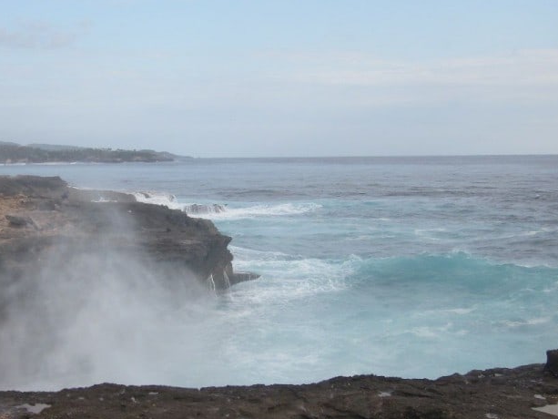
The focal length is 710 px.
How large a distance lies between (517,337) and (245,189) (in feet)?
147

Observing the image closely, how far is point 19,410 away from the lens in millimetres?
6886

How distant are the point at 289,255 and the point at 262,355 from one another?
37.7ft

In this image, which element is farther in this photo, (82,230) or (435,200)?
(435,200)

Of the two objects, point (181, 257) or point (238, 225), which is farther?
point (238, 225)

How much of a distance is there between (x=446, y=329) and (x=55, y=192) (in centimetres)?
1327

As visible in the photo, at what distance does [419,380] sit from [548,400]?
55.6 inches

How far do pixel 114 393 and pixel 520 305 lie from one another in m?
12.8

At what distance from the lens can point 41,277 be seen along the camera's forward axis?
41.3 ft

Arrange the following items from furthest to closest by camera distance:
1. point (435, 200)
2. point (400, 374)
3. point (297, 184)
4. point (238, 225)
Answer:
point (297, 184), point (435, 200), point (238, 225), point (400, 374)

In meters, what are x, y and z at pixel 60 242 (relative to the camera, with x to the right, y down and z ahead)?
(-4.22, 0.64, 13.41)

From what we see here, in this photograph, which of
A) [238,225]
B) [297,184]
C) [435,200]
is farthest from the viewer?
[297,184]

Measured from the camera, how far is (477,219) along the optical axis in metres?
35.4

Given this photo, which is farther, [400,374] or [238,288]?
[238,288]

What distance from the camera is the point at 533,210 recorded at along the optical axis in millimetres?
38798

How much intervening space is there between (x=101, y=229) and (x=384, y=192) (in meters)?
41.2

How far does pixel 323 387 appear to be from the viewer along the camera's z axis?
8197mm

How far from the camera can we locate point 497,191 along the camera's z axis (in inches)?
2082

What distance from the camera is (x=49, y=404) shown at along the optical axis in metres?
7.14

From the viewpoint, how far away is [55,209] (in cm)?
1601

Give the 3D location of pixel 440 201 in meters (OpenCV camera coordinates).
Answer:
(9.95, -0.42, 45.83)

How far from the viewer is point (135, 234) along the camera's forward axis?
16.1 metres

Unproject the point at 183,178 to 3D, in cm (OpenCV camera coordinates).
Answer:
(-1031, -324, 7607)
